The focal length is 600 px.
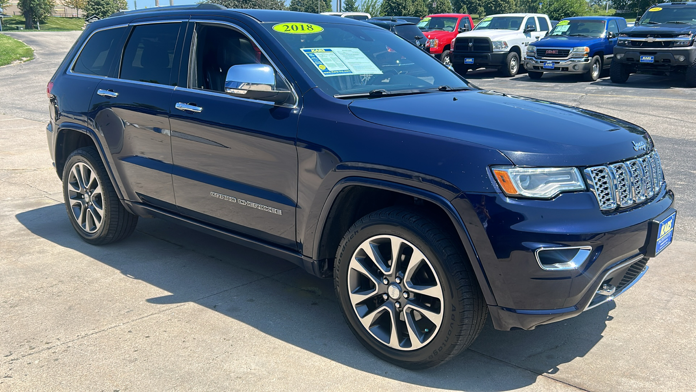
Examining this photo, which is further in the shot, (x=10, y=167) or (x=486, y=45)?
(x=486, y=45)

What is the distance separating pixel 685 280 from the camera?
412cm

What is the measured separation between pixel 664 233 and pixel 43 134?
9.71 metres

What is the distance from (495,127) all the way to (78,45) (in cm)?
378

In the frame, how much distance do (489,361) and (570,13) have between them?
61872 millimetres

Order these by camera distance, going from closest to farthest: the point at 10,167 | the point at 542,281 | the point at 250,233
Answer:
1. the point at 542,281
2. the point at 250,233
3. the point at 10,167

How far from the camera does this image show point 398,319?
3.04m

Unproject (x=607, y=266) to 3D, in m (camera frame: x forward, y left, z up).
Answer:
(2.69, -1.16, -0.32)

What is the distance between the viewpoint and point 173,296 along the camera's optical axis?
3.94 m

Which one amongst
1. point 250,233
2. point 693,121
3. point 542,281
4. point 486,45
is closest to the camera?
point 542,281

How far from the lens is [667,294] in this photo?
391 cm

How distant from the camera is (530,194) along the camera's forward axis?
2.59m

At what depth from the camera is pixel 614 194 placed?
276 cm

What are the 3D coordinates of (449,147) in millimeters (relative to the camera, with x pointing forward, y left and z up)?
(2721, -460, 220)

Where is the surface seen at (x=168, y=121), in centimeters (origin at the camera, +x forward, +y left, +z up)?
(399, 119, 50)

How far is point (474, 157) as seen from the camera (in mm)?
2646

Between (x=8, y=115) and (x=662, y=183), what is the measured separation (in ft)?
40.6

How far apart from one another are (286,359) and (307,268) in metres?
0.53

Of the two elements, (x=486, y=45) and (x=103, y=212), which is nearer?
(x=103, y=212)

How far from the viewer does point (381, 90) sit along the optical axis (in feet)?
11.6

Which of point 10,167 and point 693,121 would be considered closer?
point 10,167

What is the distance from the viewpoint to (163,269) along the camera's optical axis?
4414 mm

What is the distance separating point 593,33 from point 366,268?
52.8 feet
